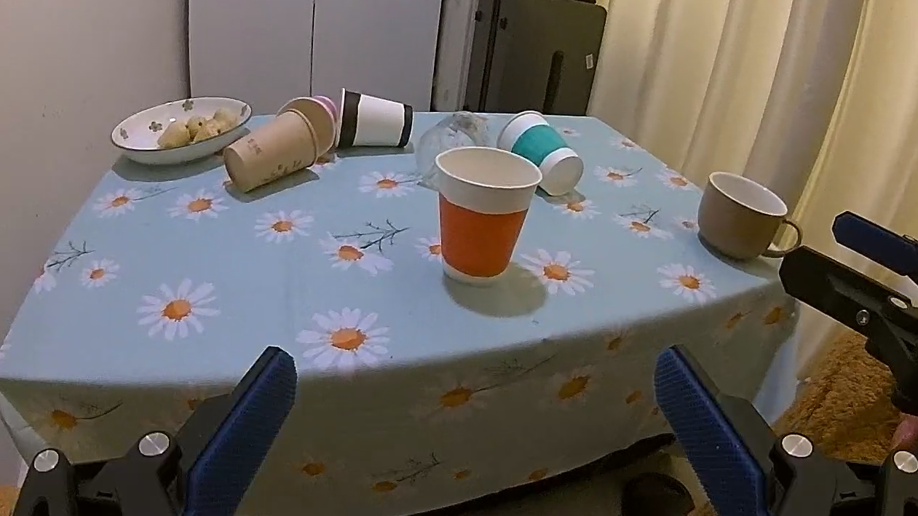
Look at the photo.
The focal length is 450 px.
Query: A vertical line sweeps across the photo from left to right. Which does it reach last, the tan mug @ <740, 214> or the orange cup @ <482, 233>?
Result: the tan mug
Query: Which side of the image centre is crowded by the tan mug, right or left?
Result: right
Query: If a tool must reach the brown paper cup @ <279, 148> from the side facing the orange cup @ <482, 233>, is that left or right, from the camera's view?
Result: right
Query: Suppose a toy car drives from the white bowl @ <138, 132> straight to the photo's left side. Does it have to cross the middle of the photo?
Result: no
